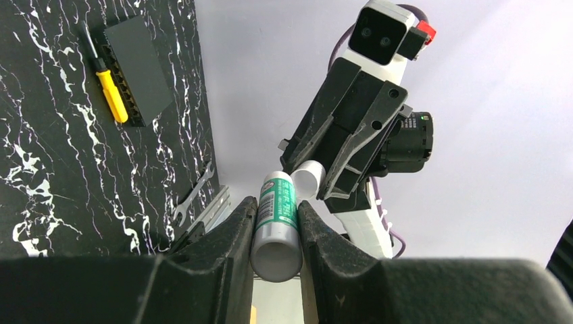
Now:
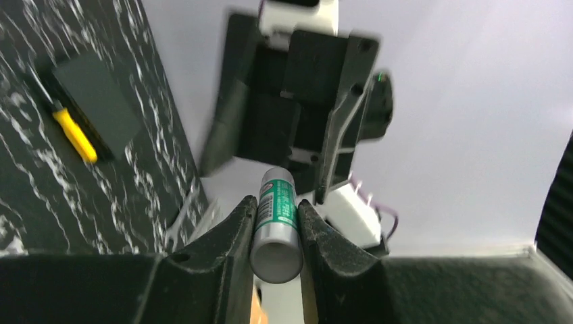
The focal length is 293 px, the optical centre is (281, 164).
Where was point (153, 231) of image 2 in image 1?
[165, 202]
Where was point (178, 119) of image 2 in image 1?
[205, 101]
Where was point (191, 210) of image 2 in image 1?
[203, 192]
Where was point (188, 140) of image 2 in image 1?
[211, 124]
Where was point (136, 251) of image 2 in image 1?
[146, 220]
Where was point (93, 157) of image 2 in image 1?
[124, 119]
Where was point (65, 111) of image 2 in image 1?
[107, 71]
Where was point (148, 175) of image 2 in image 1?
[169, 149]
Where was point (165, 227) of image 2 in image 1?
[177, 202]
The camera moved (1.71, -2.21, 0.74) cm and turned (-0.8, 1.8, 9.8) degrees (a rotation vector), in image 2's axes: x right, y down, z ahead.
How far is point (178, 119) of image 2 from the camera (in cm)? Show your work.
Match in image 1: (205, 101)
Lens distortion: small
Corrected for the turn = (205, 101) rotated by (0.8, -1.8, -9.8) degrees = (185, 111)
Parallax in y = 111 - 119 = -8 px, too small to triangulate
Depth by eye: about 75.9 cm
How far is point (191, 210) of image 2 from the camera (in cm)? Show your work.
Match in image 1: (203, 192)
Lens distortion: small
Corrected for the turn = (203, 192) rotated by (0.8, -1.8, -9.8) degrees = (199, 202)
Parallax in x = 199 - 191 = 8 px, too small to triangulate
Depth by eye: about 75.4 cm
